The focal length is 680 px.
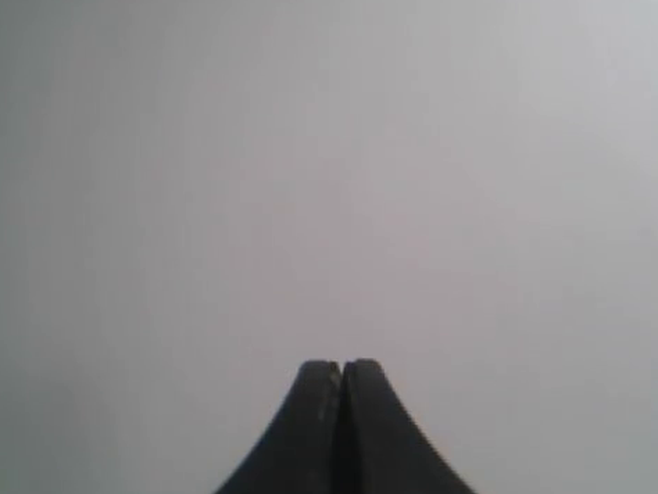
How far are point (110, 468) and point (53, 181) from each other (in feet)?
0.833

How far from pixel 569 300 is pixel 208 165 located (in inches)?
12.94

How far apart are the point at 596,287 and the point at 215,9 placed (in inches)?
16.00

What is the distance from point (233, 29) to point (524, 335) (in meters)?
0.364

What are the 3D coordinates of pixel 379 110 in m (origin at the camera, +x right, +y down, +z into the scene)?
(0.044, -0.118, 0.586)

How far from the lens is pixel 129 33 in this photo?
60.9 centimetres

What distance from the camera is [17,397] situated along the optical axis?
1.999 feet

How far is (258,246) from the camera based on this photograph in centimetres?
59.3

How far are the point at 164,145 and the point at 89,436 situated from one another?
10.20 inches

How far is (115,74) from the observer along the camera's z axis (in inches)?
24.02

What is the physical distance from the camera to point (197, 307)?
596 millimetres

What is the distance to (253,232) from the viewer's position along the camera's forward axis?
0.594 meters

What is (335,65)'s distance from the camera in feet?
1.937

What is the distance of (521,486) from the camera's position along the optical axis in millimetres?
571

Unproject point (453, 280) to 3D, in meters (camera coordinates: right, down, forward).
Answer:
(0.105, 0.029, 0.579)

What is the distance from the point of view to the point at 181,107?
604mm

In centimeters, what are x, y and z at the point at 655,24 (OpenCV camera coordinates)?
(27.4, -18.7, 56.7)

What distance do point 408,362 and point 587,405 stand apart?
15.0 cm
